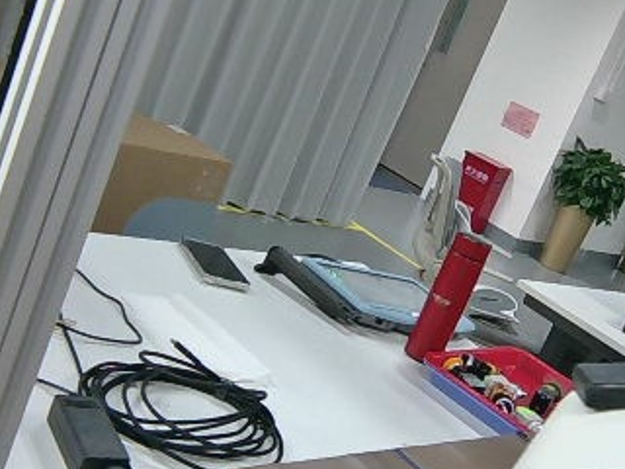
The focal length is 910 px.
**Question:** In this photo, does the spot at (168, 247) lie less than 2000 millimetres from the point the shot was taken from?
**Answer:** yes

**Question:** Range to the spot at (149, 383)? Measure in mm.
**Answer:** about 1067 millimetres

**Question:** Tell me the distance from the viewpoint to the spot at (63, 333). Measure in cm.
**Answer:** about 110.8 centimetres

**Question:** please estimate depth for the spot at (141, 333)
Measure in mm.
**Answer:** about 1181 millimetres

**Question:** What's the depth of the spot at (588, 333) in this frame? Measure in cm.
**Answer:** about 219.0 centimetres

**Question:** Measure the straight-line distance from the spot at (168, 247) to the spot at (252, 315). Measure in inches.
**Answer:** about 8.9 inches

